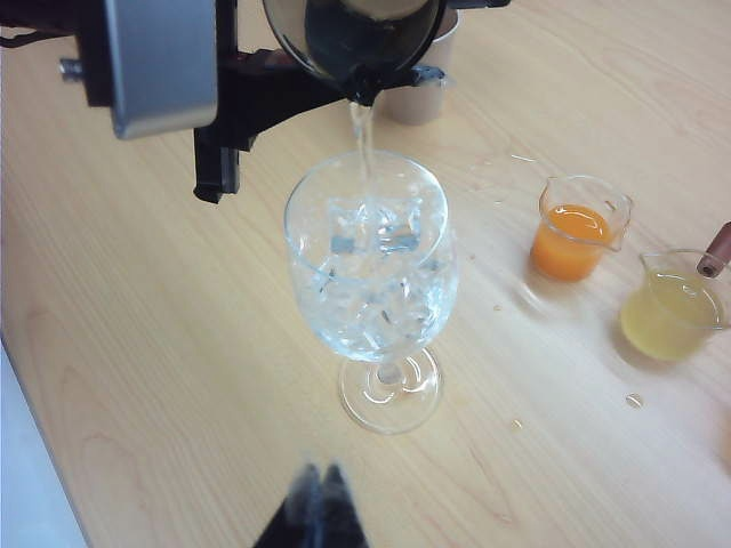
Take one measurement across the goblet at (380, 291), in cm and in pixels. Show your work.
Real span ≈ 7.2 cm
Edge pixels: (298, 305), (457, 279)
Span in pixels = √((457 − 298)² + (305 − 279)²) = 161 px
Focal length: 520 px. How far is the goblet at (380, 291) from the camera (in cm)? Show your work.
Depth = focal length × real span / span in pixels = 520 × 7.2 / 161 = 23.3 cm
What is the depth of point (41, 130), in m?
0.534
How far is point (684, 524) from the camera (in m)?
0.314
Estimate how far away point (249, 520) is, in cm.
33.4
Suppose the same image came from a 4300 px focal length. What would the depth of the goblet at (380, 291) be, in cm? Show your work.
Depth = focal length × real span / span in pixels = 4300 × 7.2 / 161 = 192.3 cm
